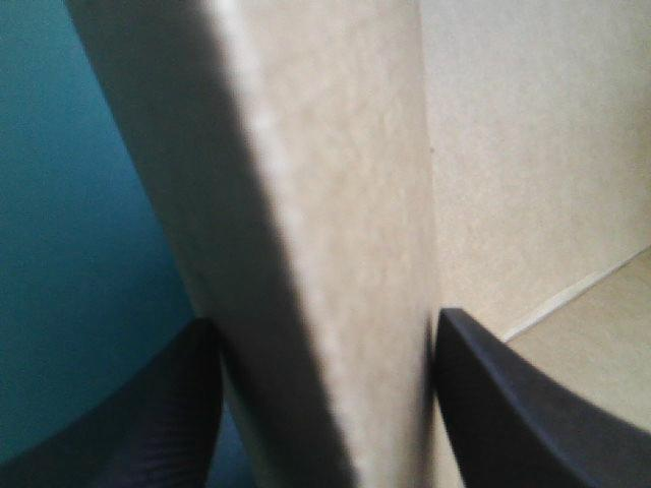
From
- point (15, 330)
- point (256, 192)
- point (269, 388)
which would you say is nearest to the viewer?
point (256, 192)

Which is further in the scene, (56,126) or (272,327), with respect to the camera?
(56,126)

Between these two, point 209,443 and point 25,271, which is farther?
point 25,271

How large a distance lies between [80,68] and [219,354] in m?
0.20

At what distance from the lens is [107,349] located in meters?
0.25

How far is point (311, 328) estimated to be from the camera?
0.259ft

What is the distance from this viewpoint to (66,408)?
0.792ft

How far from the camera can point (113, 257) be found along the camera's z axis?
0.25 metres

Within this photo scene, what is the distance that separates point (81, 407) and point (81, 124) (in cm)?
13.6

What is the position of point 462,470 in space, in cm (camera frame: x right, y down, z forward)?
(2.9, 5.1, 10.3)

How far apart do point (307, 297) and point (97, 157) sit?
0.21 m

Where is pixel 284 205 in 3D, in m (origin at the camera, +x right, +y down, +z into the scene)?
(-0.005, -0.002, 0.072)

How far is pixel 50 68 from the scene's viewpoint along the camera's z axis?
0.24m

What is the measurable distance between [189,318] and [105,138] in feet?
0.32

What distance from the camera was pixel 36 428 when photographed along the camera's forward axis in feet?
0.78

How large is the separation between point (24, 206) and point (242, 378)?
0.19m

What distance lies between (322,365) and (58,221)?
20.7cm

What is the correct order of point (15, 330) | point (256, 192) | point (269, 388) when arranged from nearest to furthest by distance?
point (256, 192)
point (269, 388)
point (15, 330)

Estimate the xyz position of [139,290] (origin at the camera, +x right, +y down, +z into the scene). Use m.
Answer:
(-0.090, 0.035, 0.250)

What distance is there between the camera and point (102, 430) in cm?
7.3

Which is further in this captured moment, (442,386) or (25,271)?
(25,271)

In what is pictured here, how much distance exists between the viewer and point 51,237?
0.795 ft

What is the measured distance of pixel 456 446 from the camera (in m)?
0.11
